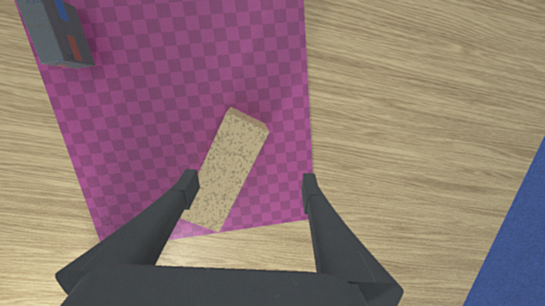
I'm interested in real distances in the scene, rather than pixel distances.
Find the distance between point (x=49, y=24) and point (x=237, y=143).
About 200 millimeters
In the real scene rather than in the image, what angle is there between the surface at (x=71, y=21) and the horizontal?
About 90 degrees
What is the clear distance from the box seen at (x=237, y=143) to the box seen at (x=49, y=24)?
About 156 millimeters
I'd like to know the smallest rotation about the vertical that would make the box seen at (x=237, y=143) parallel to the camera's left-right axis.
About 63 degrees
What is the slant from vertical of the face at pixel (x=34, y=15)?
About 90 degrees
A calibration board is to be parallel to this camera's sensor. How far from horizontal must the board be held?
About 16 degrees
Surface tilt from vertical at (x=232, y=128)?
About 90 degrees
